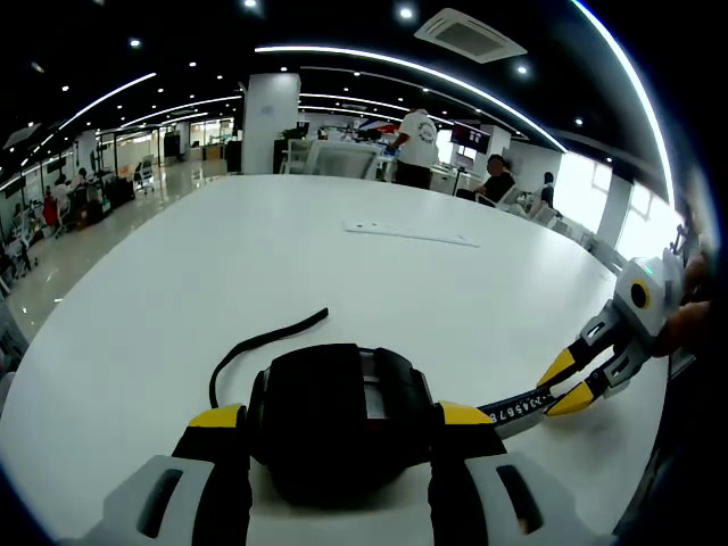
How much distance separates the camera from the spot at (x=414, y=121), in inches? It's roughly 93.2 inches from the lens.
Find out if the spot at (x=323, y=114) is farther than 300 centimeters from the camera Yep
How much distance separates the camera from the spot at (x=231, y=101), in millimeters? The camera is 4144 millimeters from the spot at (x=231, y=101).
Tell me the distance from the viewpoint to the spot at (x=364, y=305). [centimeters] That's 24.8 centimeters.
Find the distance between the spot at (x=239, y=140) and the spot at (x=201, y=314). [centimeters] Just about 595.1 centimeters.
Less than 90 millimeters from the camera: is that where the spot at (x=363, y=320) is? Nope
